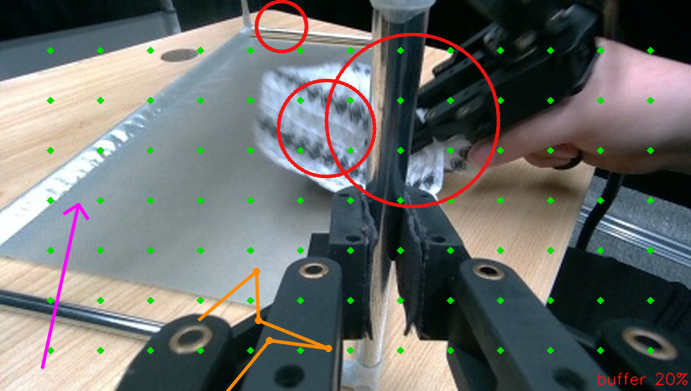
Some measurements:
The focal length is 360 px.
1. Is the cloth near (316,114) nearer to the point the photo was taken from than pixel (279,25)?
Yep
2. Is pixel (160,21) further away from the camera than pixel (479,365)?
Yep
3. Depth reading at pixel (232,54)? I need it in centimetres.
Its depth is about 49.6 cm.
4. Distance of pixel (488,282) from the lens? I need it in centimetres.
6.7 cm.
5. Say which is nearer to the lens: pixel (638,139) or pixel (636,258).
It looks like pixel (638,139) is nearer.
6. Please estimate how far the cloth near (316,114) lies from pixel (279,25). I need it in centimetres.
approx 45.0 cm
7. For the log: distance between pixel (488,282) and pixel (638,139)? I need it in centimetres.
About 20.4 cm, straight-line.
